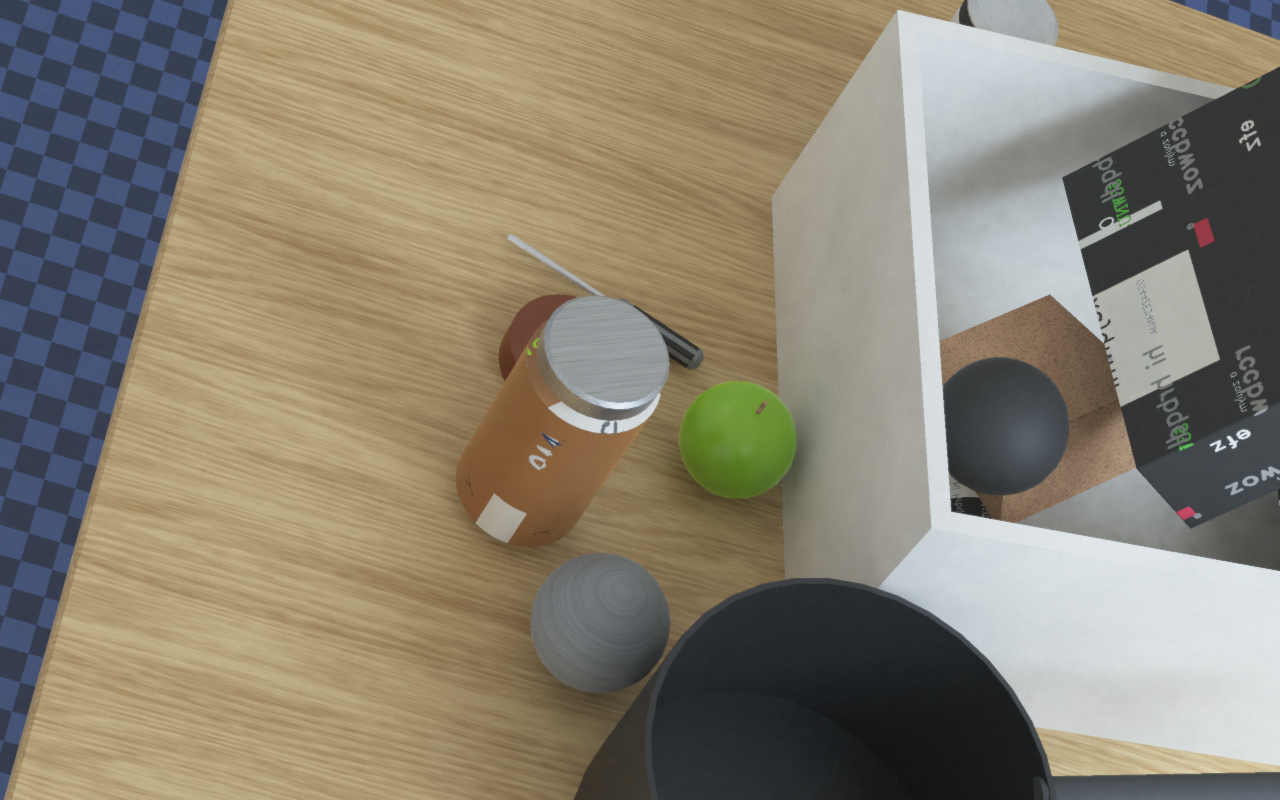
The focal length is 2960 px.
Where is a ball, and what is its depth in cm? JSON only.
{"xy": [1003, 426], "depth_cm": 139.0}
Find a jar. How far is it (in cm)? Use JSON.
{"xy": [562, 420], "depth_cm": 135.6}
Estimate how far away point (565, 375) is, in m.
1.34
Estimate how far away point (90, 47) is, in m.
2.43
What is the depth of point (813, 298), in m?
1.53
